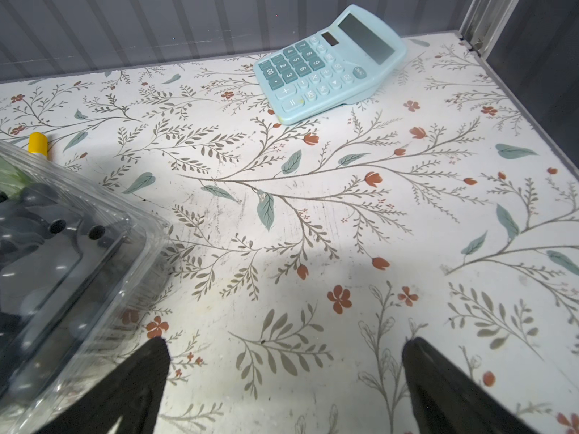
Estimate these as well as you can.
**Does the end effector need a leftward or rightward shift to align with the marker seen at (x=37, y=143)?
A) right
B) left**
B

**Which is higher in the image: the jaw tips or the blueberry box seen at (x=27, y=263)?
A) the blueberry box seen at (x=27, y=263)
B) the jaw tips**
A

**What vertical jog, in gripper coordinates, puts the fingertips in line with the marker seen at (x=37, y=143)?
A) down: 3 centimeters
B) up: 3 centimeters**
B

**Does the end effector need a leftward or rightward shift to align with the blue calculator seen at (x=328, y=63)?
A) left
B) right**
B

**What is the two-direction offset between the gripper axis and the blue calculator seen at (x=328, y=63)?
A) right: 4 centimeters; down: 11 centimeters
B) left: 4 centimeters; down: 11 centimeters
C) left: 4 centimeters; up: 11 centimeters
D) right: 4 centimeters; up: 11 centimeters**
D

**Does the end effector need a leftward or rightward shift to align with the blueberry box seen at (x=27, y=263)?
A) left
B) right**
A

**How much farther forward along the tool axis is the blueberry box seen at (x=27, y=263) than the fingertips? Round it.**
4 centimeters

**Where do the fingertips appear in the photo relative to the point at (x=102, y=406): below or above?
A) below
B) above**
B

